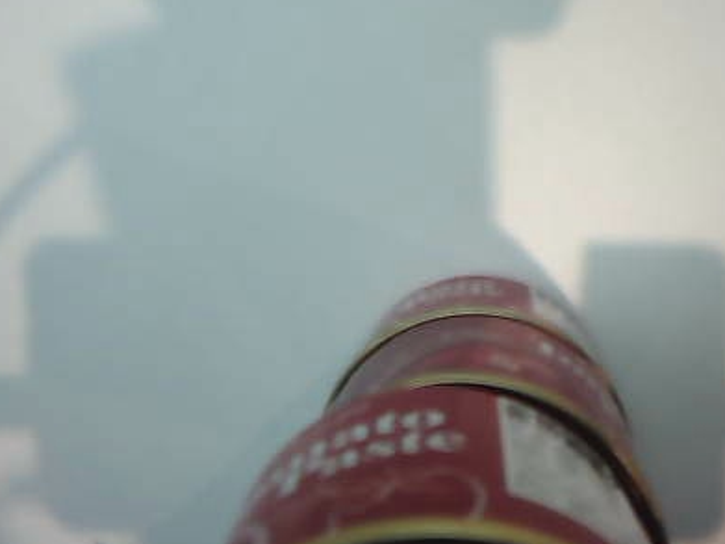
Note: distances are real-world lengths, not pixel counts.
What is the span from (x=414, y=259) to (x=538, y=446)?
8.7 cm

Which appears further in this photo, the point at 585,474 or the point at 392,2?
the point at 392,2

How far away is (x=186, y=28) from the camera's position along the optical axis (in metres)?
0.17

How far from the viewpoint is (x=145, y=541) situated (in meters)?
0.20

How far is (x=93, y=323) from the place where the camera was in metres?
0.19

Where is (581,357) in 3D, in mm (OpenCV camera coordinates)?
(38, 15, 145)

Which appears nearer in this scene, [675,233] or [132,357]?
[675,233]

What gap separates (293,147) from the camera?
174 millimetres

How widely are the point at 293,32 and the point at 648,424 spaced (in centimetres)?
10.9

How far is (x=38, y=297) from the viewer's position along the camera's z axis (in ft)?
0.62

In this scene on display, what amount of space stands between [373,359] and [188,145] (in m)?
0.06

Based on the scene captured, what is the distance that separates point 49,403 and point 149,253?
0.132 ft

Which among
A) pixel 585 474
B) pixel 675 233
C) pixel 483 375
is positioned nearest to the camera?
pixel 585 474

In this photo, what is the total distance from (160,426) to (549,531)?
5.11 inches

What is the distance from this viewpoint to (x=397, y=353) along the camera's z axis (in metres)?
0.14

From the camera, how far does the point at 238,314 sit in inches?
7.17

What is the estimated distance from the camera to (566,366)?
0.13 meters

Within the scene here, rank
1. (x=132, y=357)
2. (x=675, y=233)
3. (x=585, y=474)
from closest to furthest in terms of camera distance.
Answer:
(x=585, y=474) → (x=675, y=233) → (x=132, y=357)

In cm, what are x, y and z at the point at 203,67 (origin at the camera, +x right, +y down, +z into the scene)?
(-3.2, -4.1, 17.4)

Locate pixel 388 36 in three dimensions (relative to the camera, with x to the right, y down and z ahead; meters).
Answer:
(0.005, -0.047, 0.167)

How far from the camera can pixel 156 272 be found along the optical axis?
18.3cm

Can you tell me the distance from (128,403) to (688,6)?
14.2 centimetres

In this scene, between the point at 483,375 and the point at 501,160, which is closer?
the point at 483,375
